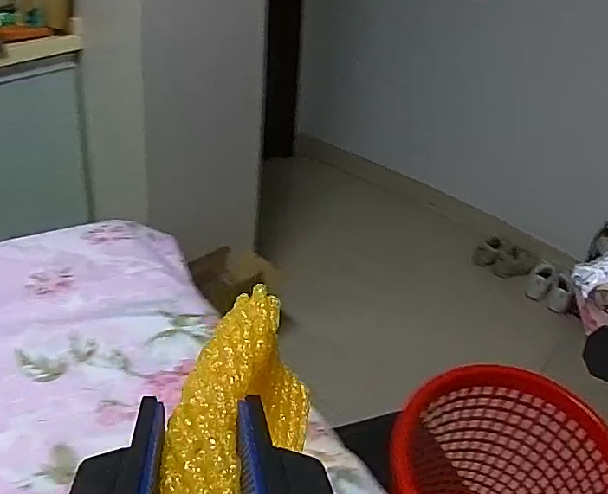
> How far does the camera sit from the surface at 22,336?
36 centimetres
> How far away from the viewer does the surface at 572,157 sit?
177 centimetres
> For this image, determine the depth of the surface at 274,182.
232 centimetres
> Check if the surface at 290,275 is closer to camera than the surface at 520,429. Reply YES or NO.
NO
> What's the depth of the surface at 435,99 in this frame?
209 centimetres
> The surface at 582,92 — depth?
165 centimetres
